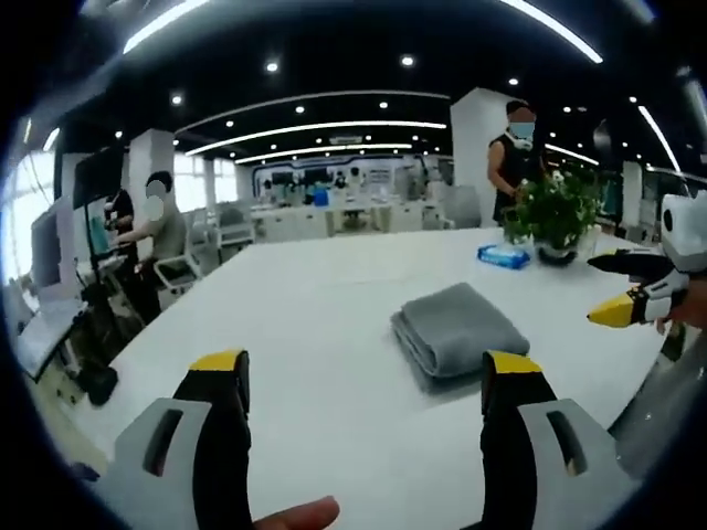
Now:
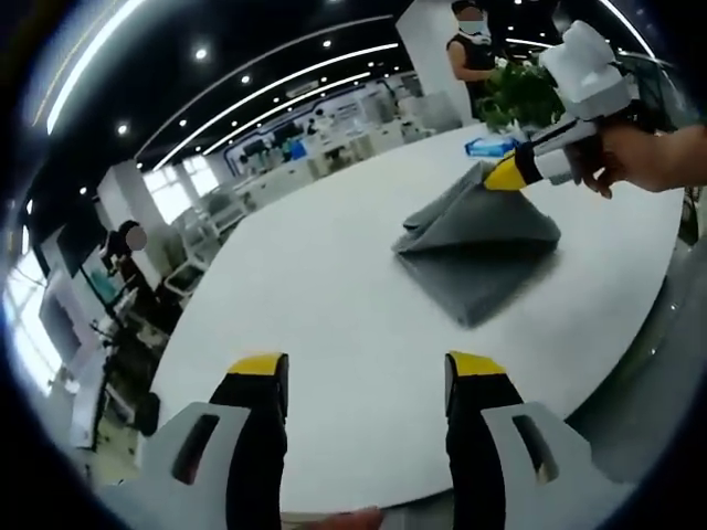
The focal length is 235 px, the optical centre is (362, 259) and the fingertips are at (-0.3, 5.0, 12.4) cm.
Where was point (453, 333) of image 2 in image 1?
[426, 407]
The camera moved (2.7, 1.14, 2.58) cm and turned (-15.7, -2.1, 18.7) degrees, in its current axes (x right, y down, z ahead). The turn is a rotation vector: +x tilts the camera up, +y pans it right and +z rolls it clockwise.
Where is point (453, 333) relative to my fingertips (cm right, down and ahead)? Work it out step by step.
Same point in image 1: (426, 407)
Lens distortion: too large to triangulate
Estimated depth ≈ 22.2 cm
Right of the camera ≈ 9.4 cm
Down from the camera ≈ 7.7 cm
Offset = (right, down, depth) − fingertips = (9.4, 7.7, 22.2) − (-0.3, 5.0, 12.4) = (9.7, 2.7, 9.8) cm
If I closed now, would that point be between the fingertips? no
